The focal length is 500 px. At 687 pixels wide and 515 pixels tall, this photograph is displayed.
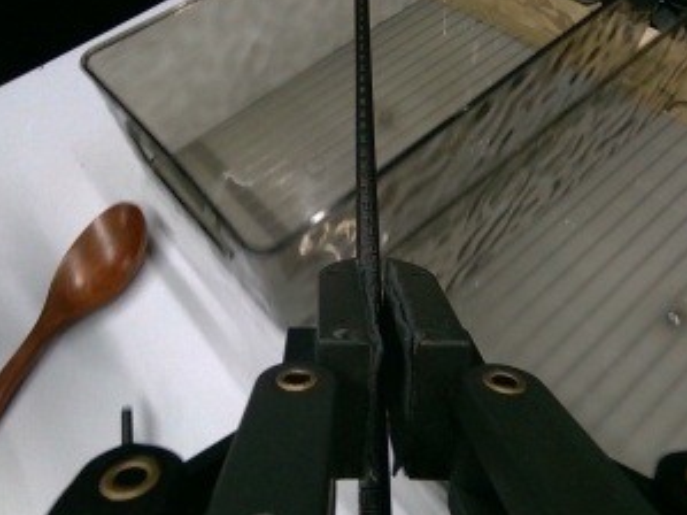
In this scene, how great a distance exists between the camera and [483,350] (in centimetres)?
22.1

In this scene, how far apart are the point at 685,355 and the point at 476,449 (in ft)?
0.65

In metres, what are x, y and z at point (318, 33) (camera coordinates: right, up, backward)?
(-0.017, 0.145, -0.324)

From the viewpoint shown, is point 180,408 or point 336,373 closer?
point 336,373

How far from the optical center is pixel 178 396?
22.2 centimetres

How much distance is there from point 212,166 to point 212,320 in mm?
101

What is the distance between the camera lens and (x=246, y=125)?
0.31m

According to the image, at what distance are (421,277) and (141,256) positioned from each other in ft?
0.65

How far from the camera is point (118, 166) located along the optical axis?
0.30 metres

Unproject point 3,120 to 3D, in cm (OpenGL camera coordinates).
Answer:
(-23.6, 9.5, -33.5)

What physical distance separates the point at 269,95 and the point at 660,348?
25.5 cm

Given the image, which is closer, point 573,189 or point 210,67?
point 573,189

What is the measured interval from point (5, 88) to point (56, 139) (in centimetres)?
8.2

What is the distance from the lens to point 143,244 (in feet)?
0.83

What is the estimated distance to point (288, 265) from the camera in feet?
0.58

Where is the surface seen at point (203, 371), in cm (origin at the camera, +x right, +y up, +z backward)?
(-6.5, -5.3, -22.7)

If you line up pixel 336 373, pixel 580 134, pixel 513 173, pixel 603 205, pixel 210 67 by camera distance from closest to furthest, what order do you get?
pixel 336 373, pixel 513 173, pixel 580 134, pixel 603 205, pixel 210 67

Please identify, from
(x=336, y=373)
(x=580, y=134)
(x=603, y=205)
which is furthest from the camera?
(x=603, y=205)

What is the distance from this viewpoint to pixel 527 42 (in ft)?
1.08

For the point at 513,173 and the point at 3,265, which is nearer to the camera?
the point at 513,173

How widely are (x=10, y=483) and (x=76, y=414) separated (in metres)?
0.04

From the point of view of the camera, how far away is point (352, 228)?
0.19 meters

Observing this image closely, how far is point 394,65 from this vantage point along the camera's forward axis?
1.077ft
